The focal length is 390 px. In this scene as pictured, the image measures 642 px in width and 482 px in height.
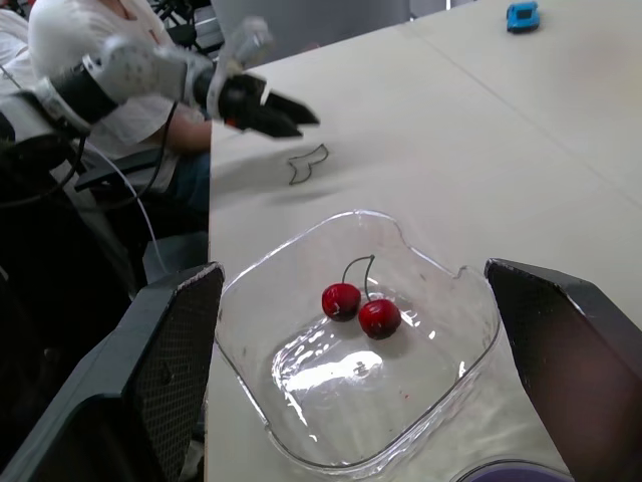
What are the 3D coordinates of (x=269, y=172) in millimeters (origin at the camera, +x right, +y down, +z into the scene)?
(-67, -91, 499)

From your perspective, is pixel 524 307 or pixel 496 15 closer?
pixel 524 307

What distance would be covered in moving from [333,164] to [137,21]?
75.3cm

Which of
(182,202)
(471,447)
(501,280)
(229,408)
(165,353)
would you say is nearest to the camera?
(165,353)

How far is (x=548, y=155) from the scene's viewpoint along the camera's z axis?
0.397 meters

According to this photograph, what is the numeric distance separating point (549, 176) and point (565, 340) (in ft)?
1.189

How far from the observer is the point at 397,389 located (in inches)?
10.63

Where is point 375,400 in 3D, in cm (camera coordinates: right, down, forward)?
(3.7, 10.7, 26.9)

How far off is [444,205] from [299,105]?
218 mm

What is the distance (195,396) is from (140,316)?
0.069ft

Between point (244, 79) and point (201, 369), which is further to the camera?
point (244, 79)

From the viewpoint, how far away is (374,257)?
1.159 ft

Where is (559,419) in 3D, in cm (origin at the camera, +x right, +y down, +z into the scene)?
(4.4, 3.3, 7.3)

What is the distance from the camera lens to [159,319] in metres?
0.066

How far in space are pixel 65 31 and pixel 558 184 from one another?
3.069 ft

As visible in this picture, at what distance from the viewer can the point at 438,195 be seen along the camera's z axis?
39.3cm

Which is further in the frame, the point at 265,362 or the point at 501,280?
the point at 265,362

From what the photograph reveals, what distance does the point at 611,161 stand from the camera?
371 millimetres

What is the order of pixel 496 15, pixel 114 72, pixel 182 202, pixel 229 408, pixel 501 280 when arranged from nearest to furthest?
1. pixel 501 280
2. pixel 229 408
3. pixel 114 72
4. pixel 496 15
5. pixel 182 202

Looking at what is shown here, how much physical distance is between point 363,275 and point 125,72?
0.346 m

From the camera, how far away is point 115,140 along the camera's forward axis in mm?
913

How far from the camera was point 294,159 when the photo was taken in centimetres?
50.6

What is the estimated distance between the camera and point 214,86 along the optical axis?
42.5 centimetres
